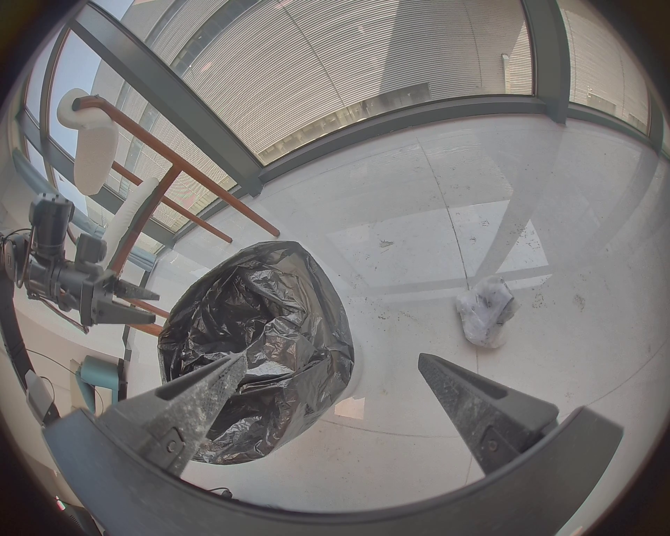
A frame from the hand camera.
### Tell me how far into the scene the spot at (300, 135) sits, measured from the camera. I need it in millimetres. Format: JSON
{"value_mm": 715}

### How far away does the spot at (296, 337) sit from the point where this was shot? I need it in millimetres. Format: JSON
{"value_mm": 124}

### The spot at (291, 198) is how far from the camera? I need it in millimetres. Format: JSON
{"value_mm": 696}

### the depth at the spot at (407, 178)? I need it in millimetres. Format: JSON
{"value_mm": 466}

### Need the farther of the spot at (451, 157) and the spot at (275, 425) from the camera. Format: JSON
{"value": "spot at (451, 157)"}

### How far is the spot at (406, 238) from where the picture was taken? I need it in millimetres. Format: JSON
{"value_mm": 396}

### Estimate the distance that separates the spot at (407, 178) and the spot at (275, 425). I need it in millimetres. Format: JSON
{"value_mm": 582}

